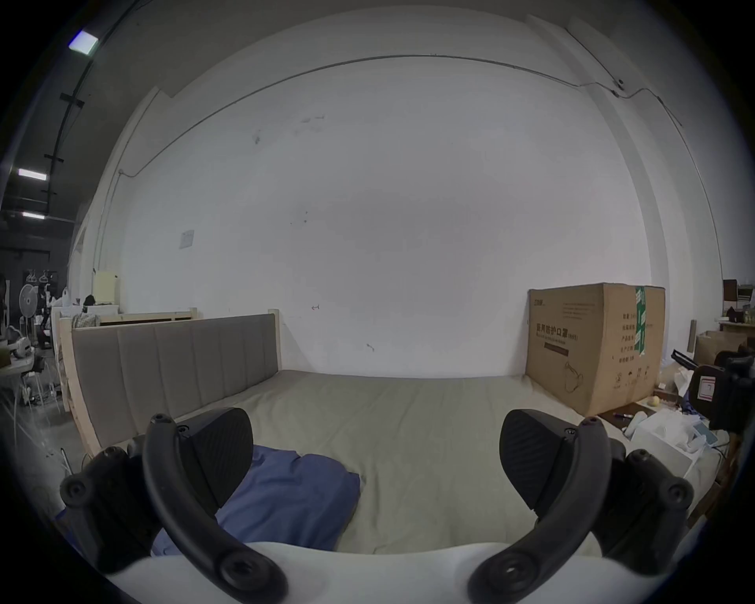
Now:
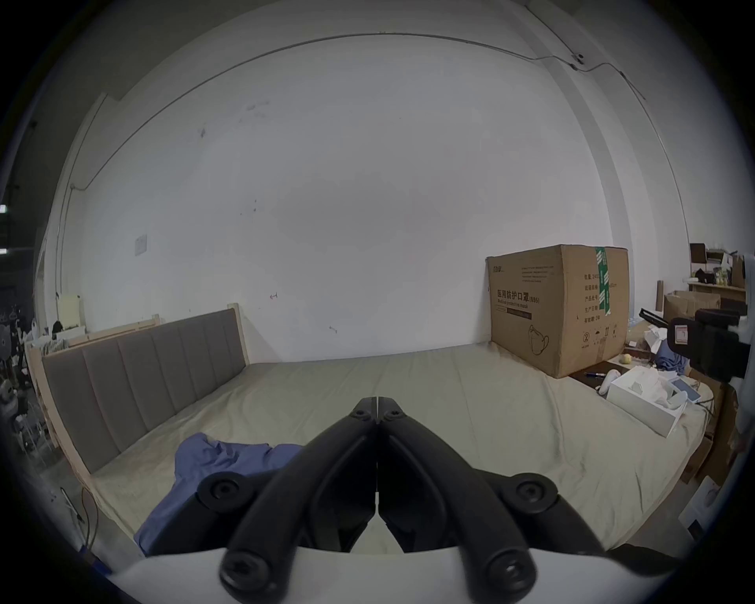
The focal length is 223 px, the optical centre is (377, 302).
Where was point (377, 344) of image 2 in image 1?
[412, 366]
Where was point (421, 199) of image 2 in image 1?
[469, 226]
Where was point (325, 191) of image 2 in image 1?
[375, 211]
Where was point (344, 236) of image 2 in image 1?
[391, 256]
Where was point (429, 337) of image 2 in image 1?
[464, 365]
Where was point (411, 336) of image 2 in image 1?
[447, 362]
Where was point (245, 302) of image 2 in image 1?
[285, 310]
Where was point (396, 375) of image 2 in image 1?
[428, 400]
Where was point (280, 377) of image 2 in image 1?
[313, 387]
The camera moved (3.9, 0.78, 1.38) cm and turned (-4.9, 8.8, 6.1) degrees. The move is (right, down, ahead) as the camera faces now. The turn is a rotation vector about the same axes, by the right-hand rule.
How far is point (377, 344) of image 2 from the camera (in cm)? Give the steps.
Same point in image 1: (412, 366)
Lens distortion: small
With the camera's turn undone = (412, 366) rotated by (4.9, -8.8, -6.1) degrees = (383, 343)
Disparity in x = 383 - 377 = 6 px, too small to triangulate
Depth by eye: about 123.5 cm
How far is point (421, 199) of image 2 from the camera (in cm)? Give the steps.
Same point in image 1: (469, 226)
Lens distortion: too large to triangulate
Depth by eye: about 116.2 cm
